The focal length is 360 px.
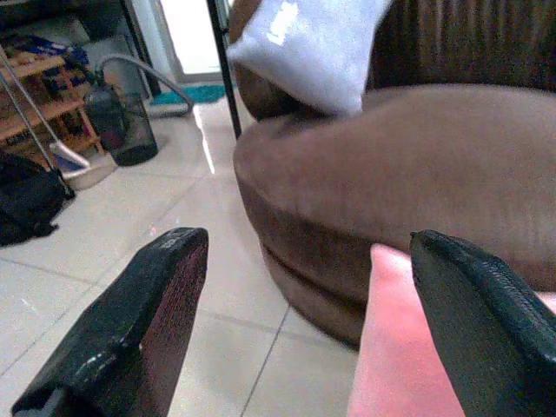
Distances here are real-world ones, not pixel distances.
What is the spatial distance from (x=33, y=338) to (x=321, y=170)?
2.653 feet

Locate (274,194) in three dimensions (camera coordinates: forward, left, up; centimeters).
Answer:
(53.3, 1.1, 2.1)

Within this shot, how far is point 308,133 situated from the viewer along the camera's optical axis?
59.1 centimetres

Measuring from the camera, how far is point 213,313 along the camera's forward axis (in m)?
0.821

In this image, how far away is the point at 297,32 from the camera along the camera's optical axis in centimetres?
52.3

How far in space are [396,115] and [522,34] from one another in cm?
30.9

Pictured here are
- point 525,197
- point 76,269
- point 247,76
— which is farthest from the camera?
point 76,269

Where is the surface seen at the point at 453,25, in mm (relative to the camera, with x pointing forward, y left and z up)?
(687, -337, 358)

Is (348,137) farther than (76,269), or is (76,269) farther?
(76,269)

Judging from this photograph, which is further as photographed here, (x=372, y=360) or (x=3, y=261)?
(x=3, y=261)

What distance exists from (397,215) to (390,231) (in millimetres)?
22

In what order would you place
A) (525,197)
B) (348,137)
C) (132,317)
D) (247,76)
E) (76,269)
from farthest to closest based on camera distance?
(76,269) > (247,76) > (348,137) > (525,197) > (132,317)

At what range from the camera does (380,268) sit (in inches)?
16.35

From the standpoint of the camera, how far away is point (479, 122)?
525 mm

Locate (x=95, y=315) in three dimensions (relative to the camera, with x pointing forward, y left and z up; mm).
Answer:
(63, 33, -19)

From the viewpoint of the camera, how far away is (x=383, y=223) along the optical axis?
43.8 centimetres

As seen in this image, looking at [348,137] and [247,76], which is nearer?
[348,137]

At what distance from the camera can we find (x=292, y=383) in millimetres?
659

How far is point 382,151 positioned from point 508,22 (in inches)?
16.17

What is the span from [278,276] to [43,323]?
0.610m

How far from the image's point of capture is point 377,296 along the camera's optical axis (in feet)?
1.366

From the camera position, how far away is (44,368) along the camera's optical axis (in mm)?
60

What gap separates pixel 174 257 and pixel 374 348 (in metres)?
0.400
